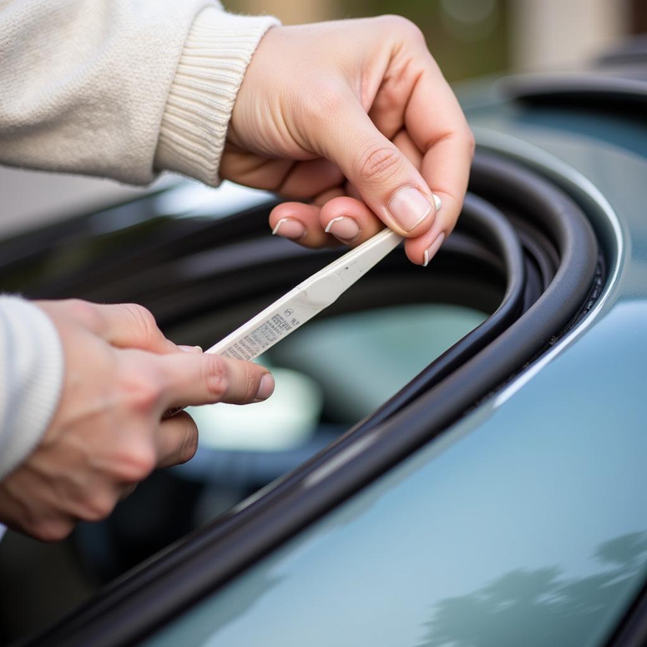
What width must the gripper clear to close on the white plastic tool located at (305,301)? 1.4 cm.
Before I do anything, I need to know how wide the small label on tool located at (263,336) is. 0.9 cm.
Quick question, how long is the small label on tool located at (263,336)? 3.3 cm.
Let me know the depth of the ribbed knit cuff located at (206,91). 51.3 cm.
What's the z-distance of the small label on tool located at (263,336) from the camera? 44.9 cm.
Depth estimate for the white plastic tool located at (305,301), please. 45.2 cm.
